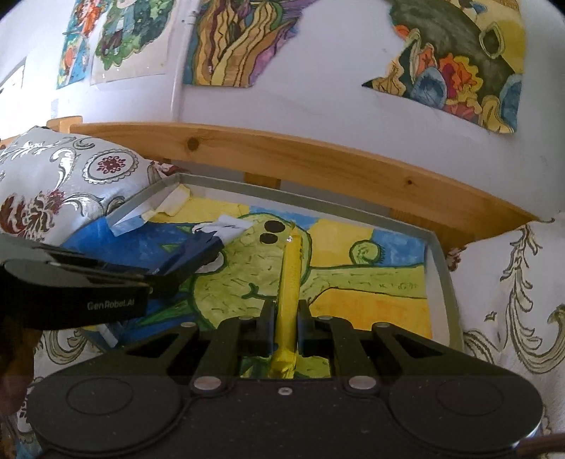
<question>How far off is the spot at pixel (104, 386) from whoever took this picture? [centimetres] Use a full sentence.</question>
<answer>Seen from the camera, the spot at pixel (104, 386) lies at a depth of 4.5cm.</answer>
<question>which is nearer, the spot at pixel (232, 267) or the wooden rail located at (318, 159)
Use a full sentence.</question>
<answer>Between the spot at pixel (232, 267) and the wooden rail located at (318, 159), the lens is nearest to the spot at pixel (232, 267).</answer>
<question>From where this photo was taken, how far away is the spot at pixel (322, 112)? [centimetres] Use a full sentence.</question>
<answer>The spot at pixel (322, 112) lies at roughly 33.8cm from the camera.</answer>
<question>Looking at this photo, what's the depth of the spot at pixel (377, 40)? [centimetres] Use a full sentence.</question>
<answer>The image puts the spot at pixel (377, 40) at a depth of 26.9cm.</answer>
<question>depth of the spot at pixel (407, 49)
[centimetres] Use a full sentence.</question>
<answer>Judging by eye, the spot at pixel (407, 49) is 26.2cm from the camera.</answer>
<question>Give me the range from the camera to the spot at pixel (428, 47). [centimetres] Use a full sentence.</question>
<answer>Seen from the camera, the spot at pixel (428, 47) lies at a depth of 24.8cm.</answer>
